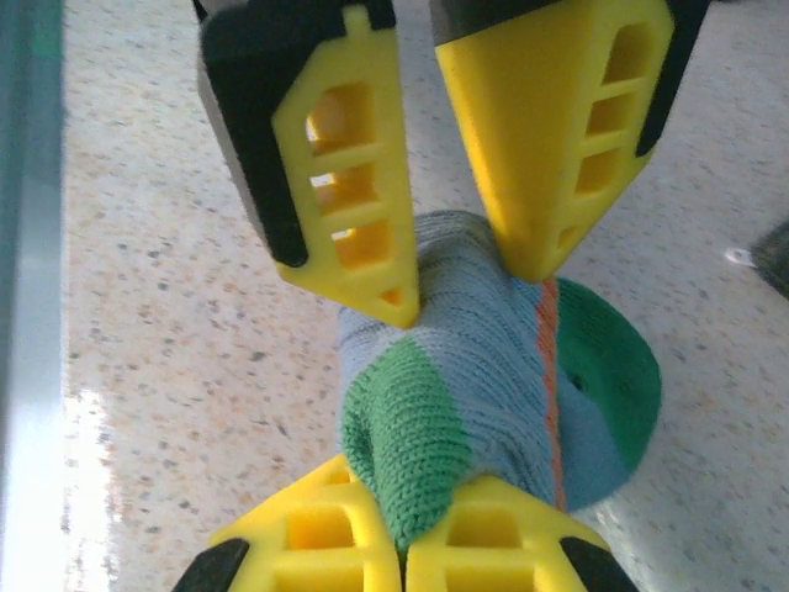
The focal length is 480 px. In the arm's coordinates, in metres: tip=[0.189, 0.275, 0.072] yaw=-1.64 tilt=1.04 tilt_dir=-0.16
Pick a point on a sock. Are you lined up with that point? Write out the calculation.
Sock: pixel (493, 370)
Spot straight below the gripper: (403, 480)
Offset right in the image: about 0.016 m
Offset up in the image: about 0.017 m
Image right, in the arm's axes = (cos(yaw), sin(yaw)) = (cos(-1.64), sin(-1.64)) = (-0.069, -0.998)
Image up, in the arm's axes = (-sin(yaw), cos(yaw)) = (0.998, -0.069)
Move = offset right * image right + offset up * image up = 0.016 * (-0.069, -0.998) + 0.017 * (0.998, -0.069) = (0.016, -0.017) m
Target = tip + move = (0.189, 0.275) + (0.016, -0.017) = (0.205, 0.258) m
Length of the move = sqrt(0.016^2 + (-0.017)^2) = 0.023 m
Lined up (within 0.02 m)? 0.023 >= 0.02, so no
